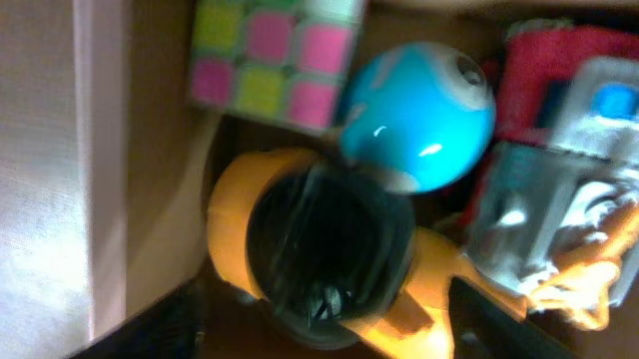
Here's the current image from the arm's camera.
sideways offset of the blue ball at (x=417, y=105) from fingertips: 3 cm right
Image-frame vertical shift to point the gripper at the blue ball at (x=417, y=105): Up
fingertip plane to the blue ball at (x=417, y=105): 4 cm
